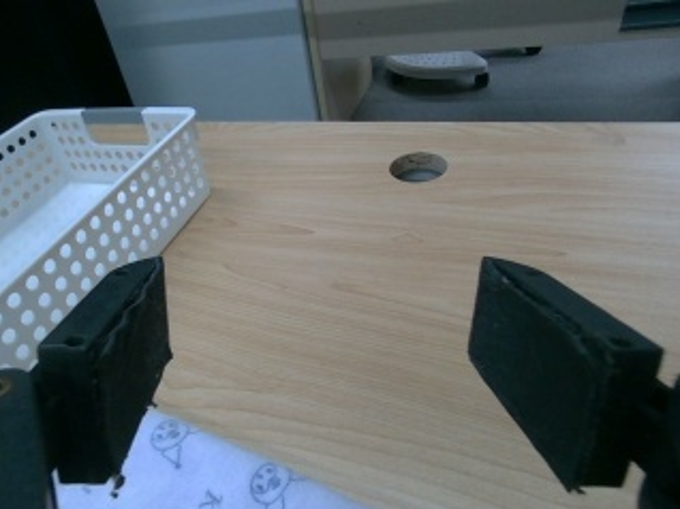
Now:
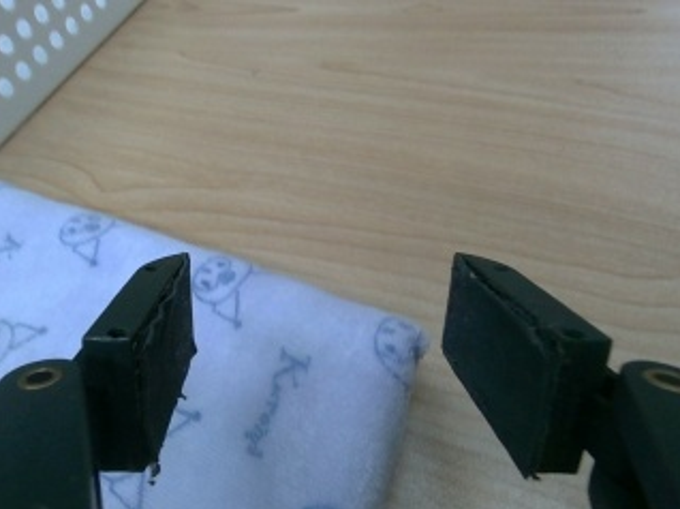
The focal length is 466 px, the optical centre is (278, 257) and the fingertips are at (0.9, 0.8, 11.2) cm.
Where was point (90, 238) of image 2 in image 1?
[174, 444]
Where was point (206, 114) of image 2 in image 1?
[247, 323]
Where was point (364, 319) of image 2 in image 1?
out of view
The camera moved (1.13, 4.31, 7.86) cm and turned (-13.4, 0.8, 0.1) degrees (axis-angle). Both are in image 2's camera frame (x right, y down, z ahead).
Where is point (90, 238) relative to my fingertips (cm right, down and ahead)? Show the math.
Match in image 1: (174, 444)
Lens distortion: small
Without the rotation = (174, 444) rotated by (13.4, -0.8, -0.1) degrees = (174, 327)
Parallax in y = 327 - 238 = 89 px
Pixels from centre = 327 - 257 = 70 px
Depth = (focal length * move down - pixels from centre * move ahead) / parallax = (466 * 4.31 - 70 * 7.86) / 89 = (2008.46 - 550.2) / 89 = 1458.26 / 89 = 16.4 cm
Right of the camera = (x - centre x) * depth / focal length = (90 - 278) * 16.4 / 466 = -6.6 cm
Down from the camera = (y - centre y) * depth / focal length = (238 - 257) * 16.4 / 466 = -0.7 cm
Offset = (right, down, depth) - fingertips = (-6.6, -0.7, 16.4) - (0.9, 0.8, 11.2) = (-7.5, -1.5, 5.2) cm
Between the fingers? no
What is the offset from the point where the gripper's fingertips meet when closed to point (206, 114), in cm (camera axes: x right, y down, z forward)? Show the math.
Match in image 1: (247, 323)
Lens distortion: small
Without the rotation = (247, 323) rotated by (13.4, -0.8, -0.1) degrees = (241, 214)
Parallax in y = 214 - 114 = 100 px
Pixels from centre = 214 - 257 = -43 px
Depth = (focal length * move down - pixels from centre * move ahead) / parallax = (466 * 4.31 - (-43) * 7.86) / 100 = (2008.46 - (-337.98)) / 100 = 2346.44 / 100 = 23.5 cm
Right of the camera = (x - centre x) * depth / focal length = (206 - 278) * 23.5 / 466 = -3.6 cm
Down from the camera = (y - centre y) * depth / focal length = (114 - 257) * 23.5 / 466 = -7.2 cm
Offset = (right, down, depth) - fingertips = (-3.6, -7.2, 23.5) - (0.9, 0.8, 11.2) = (-4.5, -8.0, 12.3) cm
Between the fingers? no
